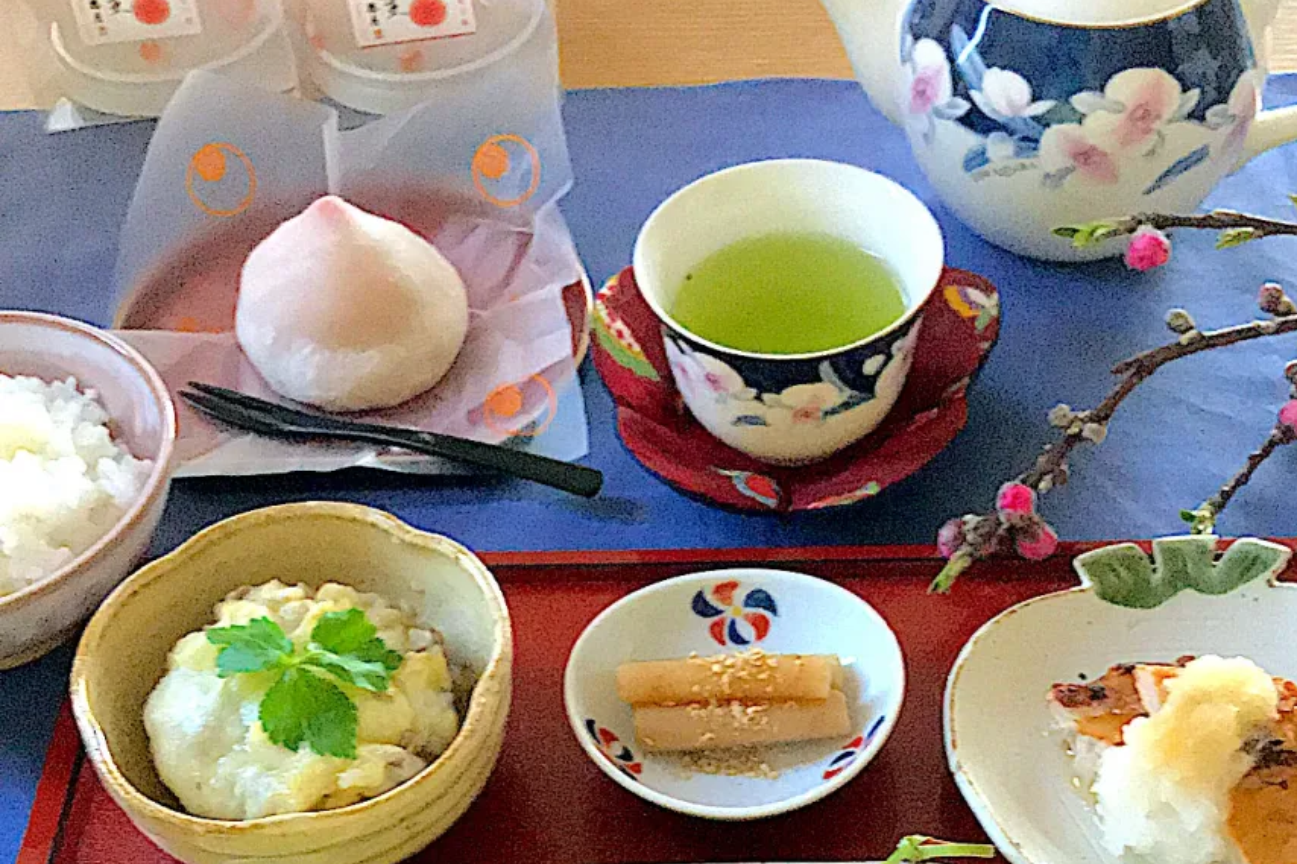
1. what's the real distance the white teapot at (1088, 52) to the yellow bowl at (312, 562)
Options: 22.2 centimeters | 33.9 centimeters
22.2 centimeters
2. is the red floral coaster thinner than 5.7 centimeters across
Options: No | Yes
No
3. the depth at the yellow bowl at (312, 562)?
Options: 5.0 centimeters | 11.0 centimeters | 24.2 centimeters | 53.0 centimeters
53.0 centimeters
